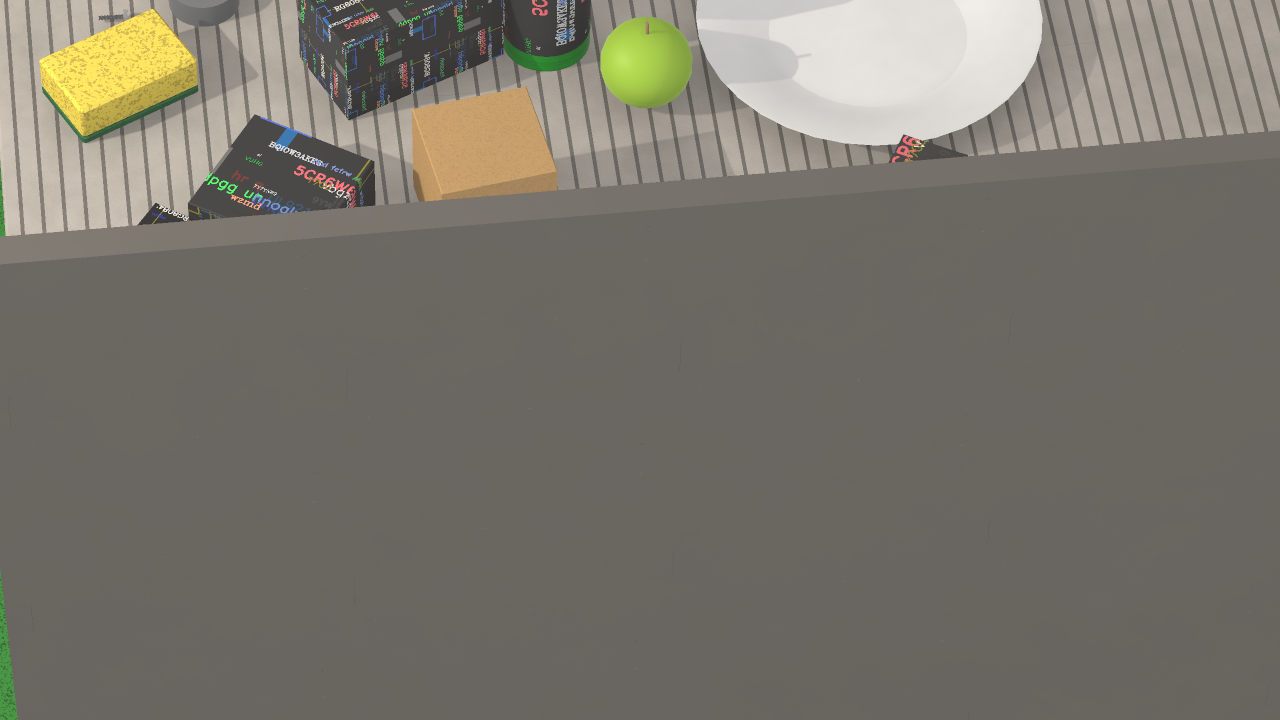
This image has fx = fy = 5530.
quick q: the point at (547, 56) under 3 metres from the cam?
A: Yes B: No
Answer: B
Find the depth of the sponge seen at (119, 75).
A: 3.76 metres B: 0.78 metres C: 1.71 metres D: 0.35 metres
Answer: A
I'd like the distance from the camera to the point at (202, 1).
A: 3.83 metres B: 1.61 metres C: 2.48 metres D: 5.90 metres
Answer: A
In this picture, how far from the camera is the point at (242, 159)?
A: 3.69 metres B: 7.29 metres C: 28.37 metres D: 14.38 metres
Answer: A
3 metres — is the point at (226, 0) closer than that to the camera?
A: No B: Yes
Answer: A
